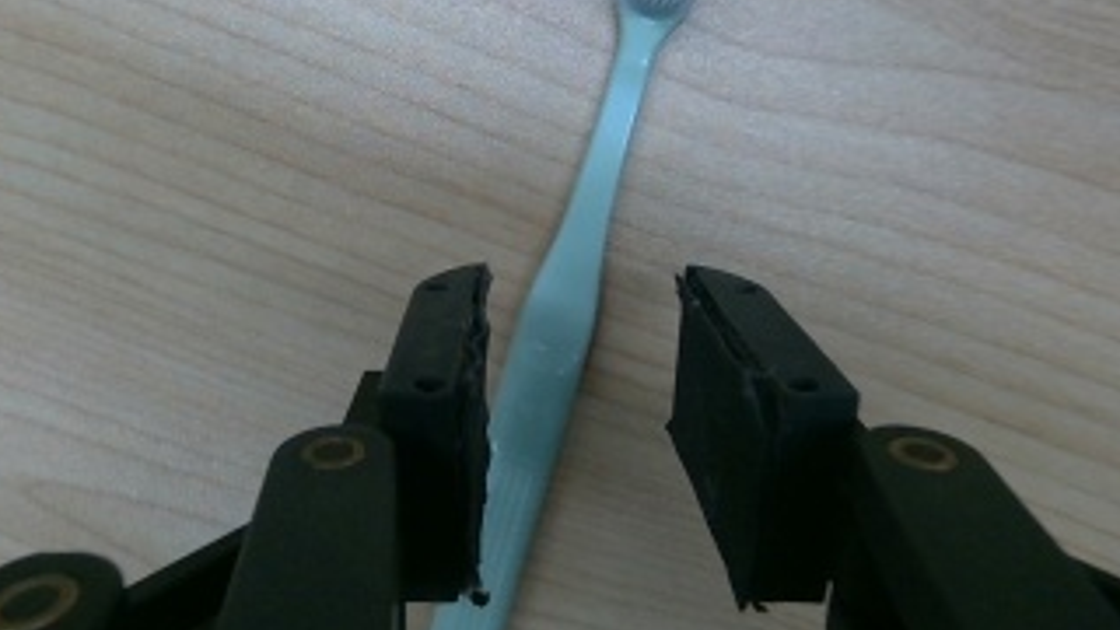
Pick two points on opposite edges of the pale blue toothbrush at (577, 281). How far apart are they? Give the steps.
Actual size ≈ 1.1 cm
Opposite edges: (539, 270), (599, 288)
Size in pixels = √((599 - 539)² + (288 - 270)²) = 63 px
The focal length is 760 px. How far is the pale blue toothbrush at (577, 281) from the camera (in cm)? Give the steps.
Depth = focal length × actual size / size in pixels = 760 × 1.1 / 63 = 13.3 cm
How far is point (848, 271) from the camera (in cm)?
13.0
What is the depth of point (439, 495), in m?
0.074
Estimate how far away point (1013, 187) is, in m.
0.127
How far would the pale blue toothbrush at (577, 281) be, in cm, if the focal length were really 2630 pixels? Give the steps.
Depth = focal length × actual size / size in pixels = 2630 × 1.1 / 63 = 45.9 cm
